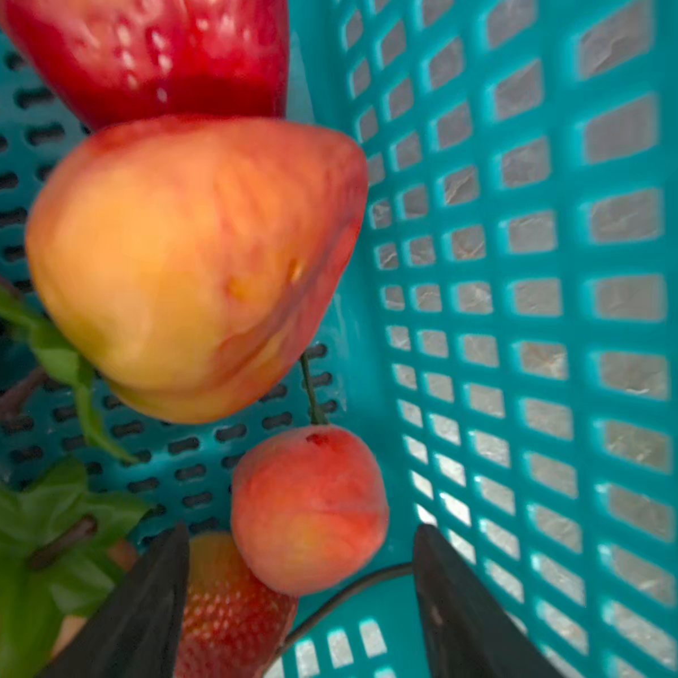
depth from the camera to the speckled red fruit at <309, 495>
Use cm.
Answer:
Roughly 8.8cm.
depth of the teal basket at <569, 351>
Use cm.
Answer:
Roughly 6.4cm.
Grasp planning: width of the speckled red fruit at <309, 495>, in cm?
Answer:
About 3.9cm across.
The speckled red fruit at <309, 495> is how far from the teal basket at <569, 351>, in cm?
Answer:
I'd say 5.8cm.
